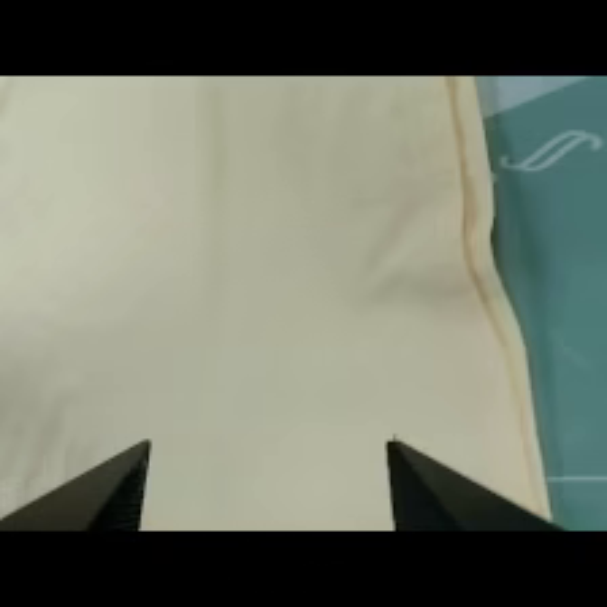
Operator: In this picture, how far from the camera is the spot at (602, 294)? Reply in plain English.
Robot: Around 20.7 centimeters.
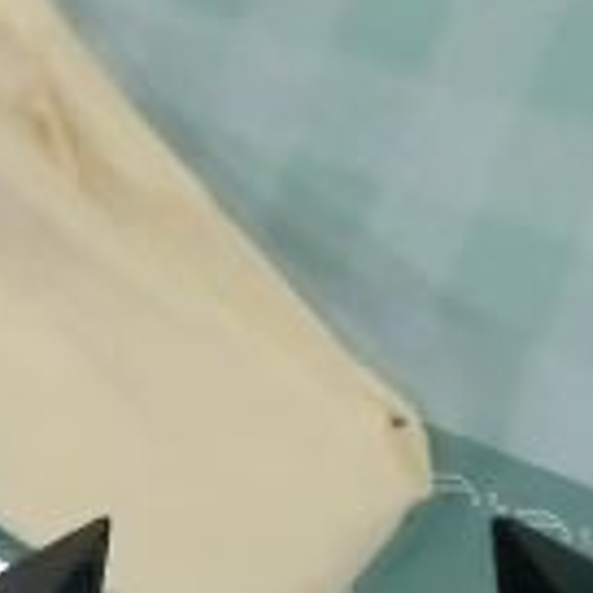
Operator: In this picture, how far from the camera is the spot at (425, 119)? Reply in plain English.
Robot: Around 36.7 centimeters.
